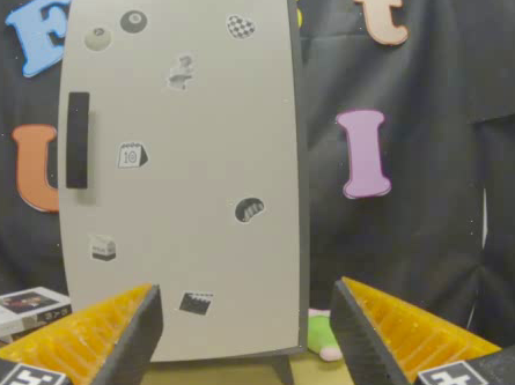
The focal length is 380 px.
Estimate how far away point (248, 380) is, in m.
0.58
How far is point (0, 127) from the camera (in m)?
1.06
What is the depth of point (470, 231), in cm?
110.5
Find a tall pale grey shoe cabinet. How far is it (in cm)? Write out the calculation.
Position in the image: (179, 146)
Edges: (56, 163), (299, 157)
Span in the image = sqrt((299 - 56)^2 + (163 - 157)^2) = 243 px
Physical span: about 37.1 cm
Distance from the camera = focal length * physical span / span in the image = 380 * 37.1 / 243 = 58.0 cm
